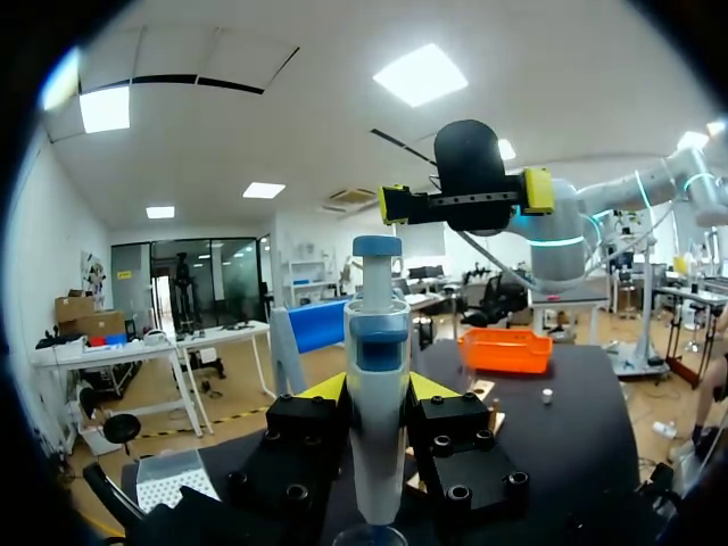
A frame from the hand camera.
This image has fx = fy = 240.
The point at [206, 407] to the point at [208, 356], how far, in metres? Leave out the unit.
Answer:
0.95
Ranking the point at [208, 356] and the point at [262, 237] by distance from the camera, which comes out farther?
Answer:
point at [262, 237]
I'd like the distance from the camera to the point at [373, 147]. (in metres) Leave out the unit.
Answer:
2.66
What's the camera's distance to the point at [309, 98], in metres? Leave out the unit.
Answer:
1.60
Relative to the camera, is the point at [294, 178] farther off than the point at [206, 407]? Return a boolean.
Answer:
true
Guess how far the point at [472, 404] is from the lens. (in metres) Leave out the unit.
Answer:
0.07
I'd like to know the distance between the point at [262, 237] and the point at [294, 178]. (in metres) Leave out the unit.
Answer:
2.84
